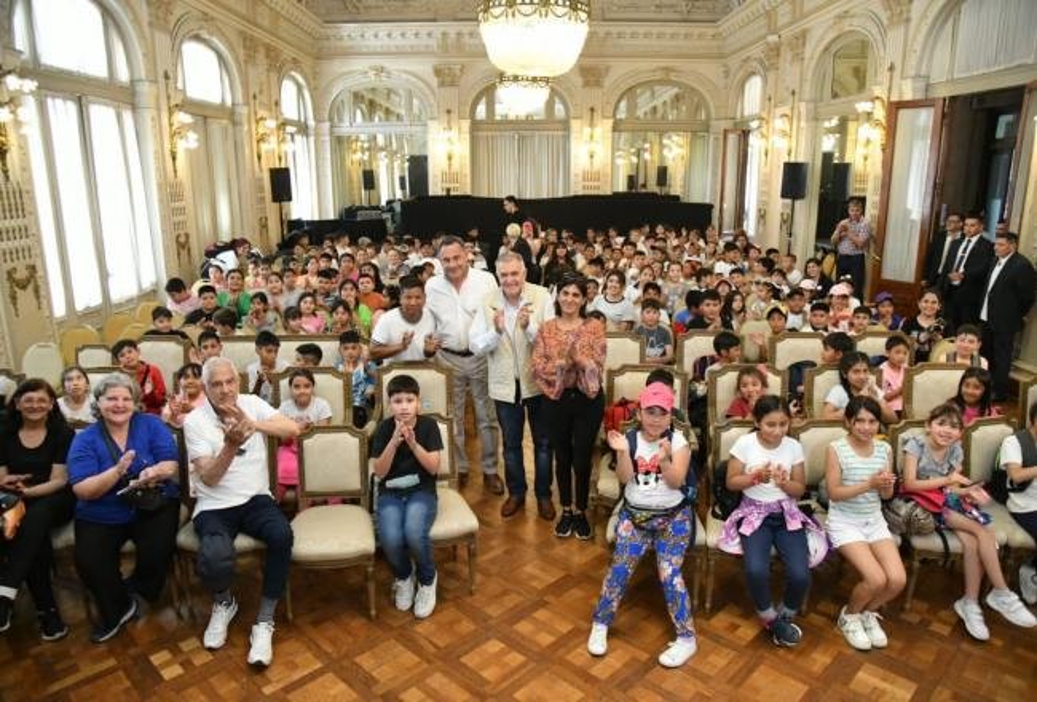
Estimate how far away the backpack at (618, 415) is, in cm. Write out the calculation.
Opposite edges: (603, 415), (635, 415)
Physical size ~ 19.5 cm
Apparent size = 635 - 603 = 32 px
Focal length ~ 740 px
Distance from the camera = focal length * physical size / apparent size = 740 * 19.5 / 32 = 450.9 cm
